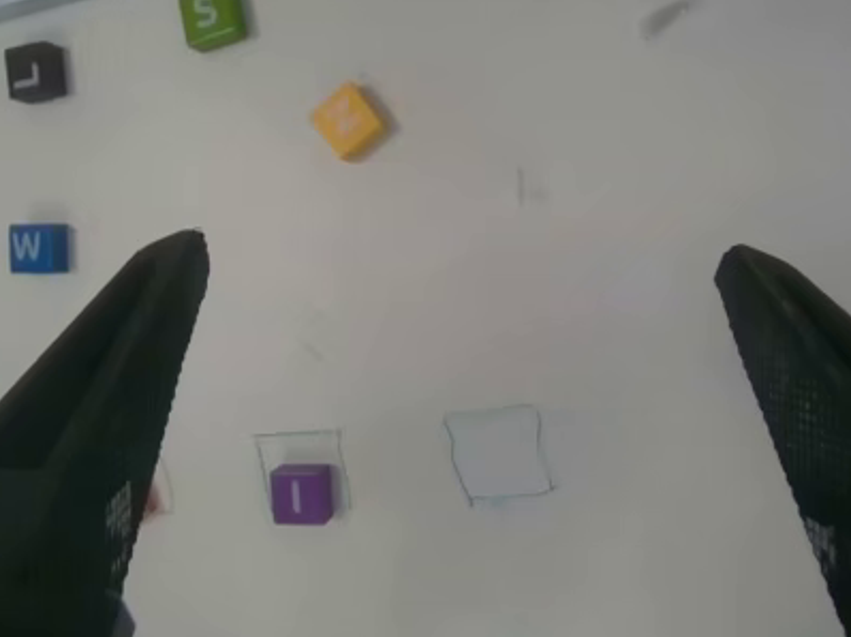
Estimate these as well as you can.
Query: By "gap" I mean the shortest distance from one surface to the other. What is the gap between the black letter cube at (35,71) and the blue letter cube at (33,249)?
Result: 7.3 cm
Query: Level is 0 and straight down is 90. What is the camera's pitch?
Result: 77°
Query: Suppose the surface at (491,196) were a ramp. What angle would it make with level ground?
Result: 0°
